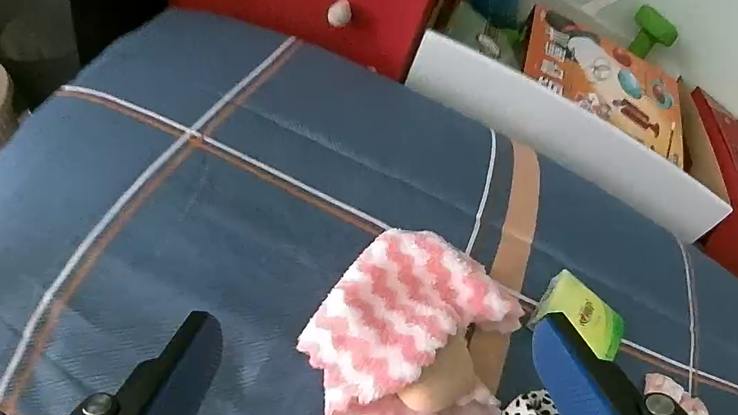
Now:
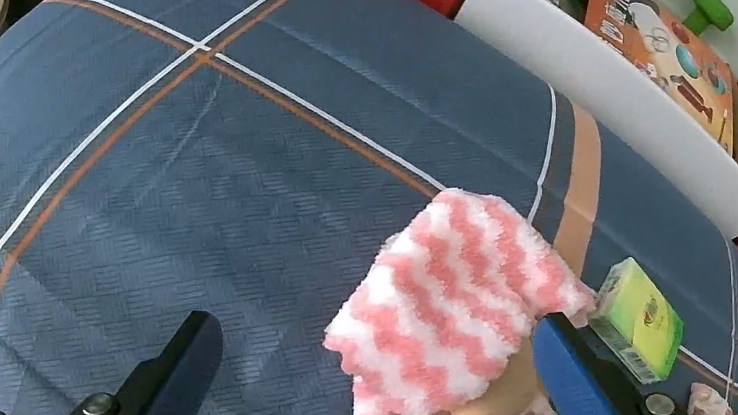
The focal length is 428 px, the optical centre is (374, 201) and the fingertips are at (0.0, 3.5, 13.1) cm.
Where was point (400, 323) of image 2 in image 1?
[350, 329]
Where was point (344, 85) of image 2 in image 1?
[310, 156]
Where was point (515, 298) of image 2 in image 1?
[446, 307]
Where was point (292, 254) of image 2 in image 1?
[278, 288]
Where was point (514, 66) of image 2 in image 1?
[459, 117]
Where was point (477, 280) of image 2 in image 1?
[414, 296]
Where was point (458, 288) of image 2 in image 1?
[397, 302]
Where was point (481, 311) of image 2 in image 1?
[414, 318]
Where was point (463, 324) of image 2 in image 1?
[399, 327]
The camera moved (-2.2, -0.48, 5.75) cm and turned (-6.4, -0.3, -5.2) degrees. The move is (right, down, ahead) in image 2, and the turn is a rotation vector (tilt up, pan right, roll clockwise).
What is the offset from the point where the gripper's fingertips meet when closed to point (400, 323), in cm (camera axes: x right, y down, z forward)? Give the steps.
In image 1: (350, 329)
Lens distortion: small
Corrected for the turn = (350, 329) rotated by (6.4, 0.3, 5.2) degrees = (344, 276)
Parallax in x = 344 - 400 = -56 px
Pixels from centre = 344 - 374 = -30 px
Depth = (focal length * move right - pixels from centre * move ahead) / parallax = (428 * (-2.2) - (-30) * 5.75) / (-56) = (-941.6 - (-172.5)) / (-56) = -769.1 / (-56) = 13.7 cm
Right of the camera = (x - centre x) * depth / focal length = (400 - 374) * 13.7 / 428 = 0.8 cm
Down from the camera = (y - centre y) * depth / focal length = (323 - 201) * 13.7 / 428 = 3.9 cm
From the fingertips = (right, down, depth) - fingertips = (0.8, 3.9, 13.7) - (0.0, 3.5, 13.1) = (0.8, 0.4, 0.6) cm
Between the fingers? maybe
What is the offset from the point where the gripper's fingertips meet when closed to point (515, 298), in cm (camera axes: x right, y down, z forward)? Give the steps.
In image 1: (446, 307)
Lens distortion: too large to triangulate
Depth: about 16.1 cm
Right of the camera: about 5.6 cm
Down from the camera: about 3.8 cm
From the fingertips = (right, down, depth) - fingertips = (5.6, 3.8, 16.1) - (0.0, 3.5, 13.1) = (5.6, 0.3, 3.0) cm
Between the fingers? no
